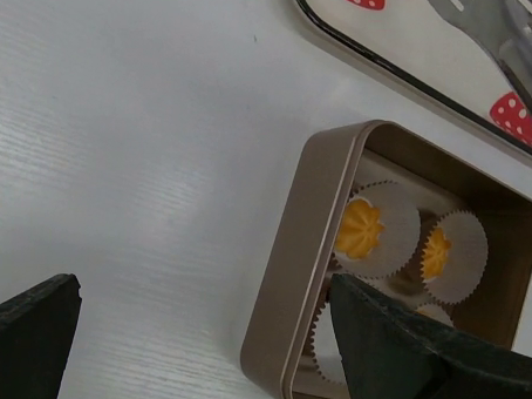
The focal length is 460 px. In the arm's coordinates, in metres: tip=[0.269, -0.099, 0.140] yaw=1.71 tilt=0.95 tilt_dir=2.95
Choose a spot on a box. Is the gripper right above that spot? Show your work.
Box: at (375, 150)
Spot straight below the gripper: (120, 258)
Gap right in the picture ~ 0.182 m
Gap up in the picture ~ 0.071 m
Picture right, in the arm's axes = (cos(yaw), sin(yaw)) = (cos(1.71), sin(1.71)) = (-0.139, 0.990)
Picture up, in the arm's axes = (-sin(yaw), cos(yaw)) = (-0.990, -0.139)
Move = gap right * picture right + gap up * picture up = 0.182 * (-0.139, 0.990) + 0.071 * (-0.990, -0.139) = (-0.096, 0.170) m
Target = tip + move = (0.269, -0.099) + (-0.096, 0.170) = (0.173, 0.071) m
Length of the move = sqrt((-0.096)**2 + 0.170**2) = 0.195 m
Lined up (within 0.02 m)? 0.195 >= 0.02, so no
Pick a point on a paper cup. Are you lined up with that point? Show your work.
Paper cup: at (380, 225)
Spot straight below the gripper: (120, 258)
Gap right in the picture ~ 0.188 m
Gap up in the picture ~ 0.017 m
Picture right, in the arm's axes = (cos(yaw), sin(yaw)) = (cos(1.71), sin(1.71)) = (-0.139, 0.990)
Picture up, in the arm's axes = (-sin(yaw), cos(yaw)) = (-0.990, -0.139)
Move = gap right * picture right + gap up * picture up = 0.188 * (-0.139, 0.990) + 0.017 * (-0.990, -0.139) = (-0.043, 0.184) m
Target = tip + move = (0.269, -0.099) + (-0.043, 0.184) = (0.226, 0.085) m
Length of the move = sqrt((-0.043)**2 + 0.184**2) = 0.189 m
Lined up (within 0.02 m)? 0.189 >= 0.02, so no
